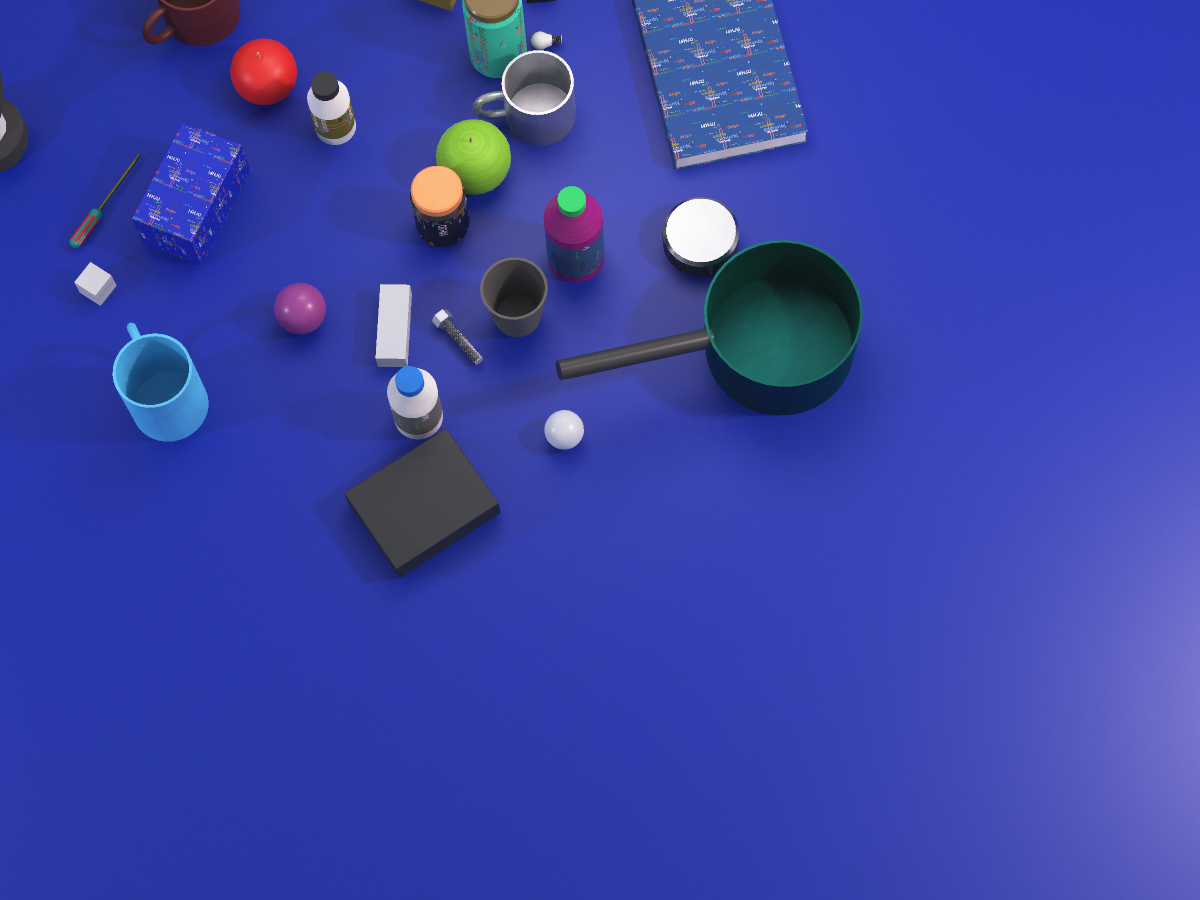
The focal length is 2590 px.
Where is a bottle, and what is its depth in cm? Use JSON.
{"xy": [331, 109], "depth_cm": 288.2}
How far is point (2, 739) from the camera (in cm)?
273.4
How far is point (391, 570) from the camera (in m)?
2.786
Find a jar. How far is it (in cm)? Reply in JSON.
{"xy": [439, 206], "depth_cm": 282.4}
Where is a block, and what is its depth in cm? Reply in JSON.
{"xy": [95, 283], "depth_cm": 287.4}
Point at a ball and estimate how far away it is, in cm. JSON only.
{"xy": [300, 308], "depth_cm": 283.2}
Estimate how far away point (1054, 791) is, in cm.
269.0
